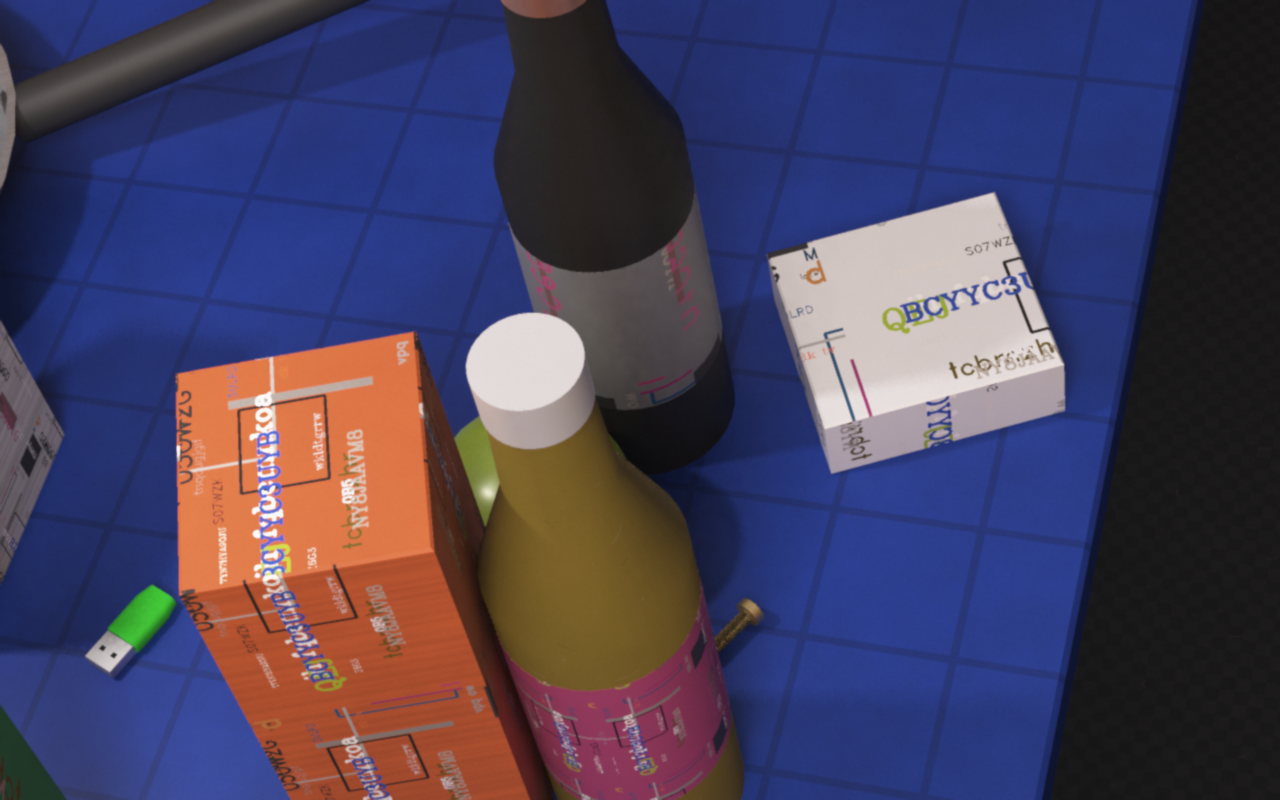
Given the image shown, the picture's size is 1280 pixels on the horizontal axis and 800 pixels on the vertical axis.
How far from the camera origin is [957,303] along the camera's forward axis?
0.92m

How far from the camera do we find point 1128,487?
198.0 cm

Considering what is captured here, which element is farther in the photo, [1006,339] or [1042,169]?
[1042,169]

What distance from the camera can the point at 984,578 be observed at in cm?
88.5

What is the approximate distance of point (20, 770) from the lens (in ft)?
2.47

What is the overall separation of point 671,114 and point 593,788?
0.674ft

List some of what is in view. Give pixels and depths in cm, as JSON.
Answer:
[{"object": "box", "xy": [916, 332], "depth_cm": 91.0}]

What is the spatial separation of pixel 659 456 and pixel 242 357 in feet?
0.55

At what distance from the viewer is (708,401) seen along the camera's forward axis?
910 mm

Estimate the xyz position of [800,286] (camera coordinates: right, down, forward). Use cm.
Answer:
(5.5, -3.9, 92.8)

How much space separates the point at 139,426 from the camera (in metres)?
0.97

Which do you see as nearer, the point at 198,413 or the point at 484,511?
the point at 198,413

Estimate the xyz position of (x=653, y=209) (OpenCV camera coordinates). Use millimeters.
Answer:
(4, -58, 820)

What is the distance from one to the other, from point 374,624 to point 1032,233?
0.35m

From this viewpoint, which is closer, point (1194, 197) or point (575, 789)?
point (575, 789)

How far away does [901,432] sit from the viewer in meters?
0.91

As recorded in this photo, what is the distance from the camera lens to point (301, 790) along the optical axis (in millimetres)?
774

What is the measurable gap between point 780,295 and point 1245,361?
1.17 m
